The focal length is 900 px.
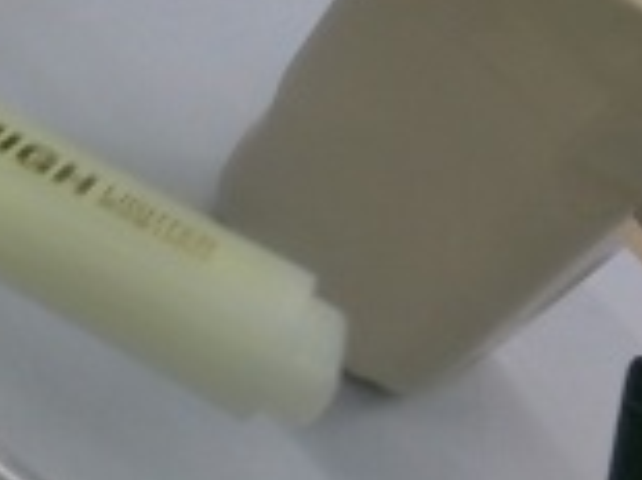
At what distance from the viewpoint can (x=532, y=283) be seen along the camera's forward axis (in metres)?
0.213

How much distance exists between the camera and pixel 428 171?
0.206 m

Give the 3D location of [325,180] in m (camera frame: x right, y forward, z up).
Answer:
(0.000, 0.221, 0.014)

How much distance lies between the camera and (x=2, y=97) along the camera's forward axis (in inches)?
9.23

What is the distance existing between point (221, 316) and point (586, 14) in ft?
0.358

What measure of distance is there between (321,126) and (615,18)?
6.6 cm

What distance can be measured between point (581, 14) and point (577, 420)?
14.6 cm

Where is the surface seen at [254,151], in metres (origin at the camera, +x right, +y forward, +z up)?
(-0.018, 0.233, 0.022)

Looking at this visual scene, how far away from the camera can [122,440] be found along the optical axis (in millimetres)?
179

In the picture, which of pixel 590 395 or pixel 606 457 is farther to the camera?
pixel 590 395

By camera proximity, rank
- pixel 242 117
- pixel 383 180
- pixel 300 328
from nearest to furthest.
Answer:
1. pixel 300 328
2. pixel 383 180
3. pixel 242 117

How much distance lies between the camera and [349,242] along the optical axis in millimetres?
220

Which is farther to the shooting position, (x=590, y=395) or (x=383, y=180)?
(x=590, y=395)

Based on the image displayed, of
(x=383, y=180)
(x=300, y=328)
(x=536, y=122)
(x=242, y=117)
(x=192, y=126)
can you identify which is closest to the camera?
(x=300, y=328)

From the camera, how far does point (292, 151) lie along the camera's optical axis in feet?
0.739

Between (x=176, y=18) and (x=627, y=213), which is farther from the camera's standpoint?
(x=176, y=18)

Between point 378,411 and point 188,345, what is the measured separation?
5.36 inches

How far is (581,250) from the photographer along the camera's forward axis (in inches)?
8.14

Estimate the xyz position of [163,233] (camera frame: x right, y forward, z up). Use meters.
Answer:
(-0.019, 0.110, 0.001)

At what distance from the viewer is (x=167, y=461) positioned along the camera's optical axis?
18.2 cm

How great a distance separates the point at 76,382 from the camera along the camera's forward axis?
18.2cm

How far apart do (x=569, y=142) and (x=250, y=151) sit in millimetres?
79

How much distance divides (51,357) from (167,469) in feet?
0.112
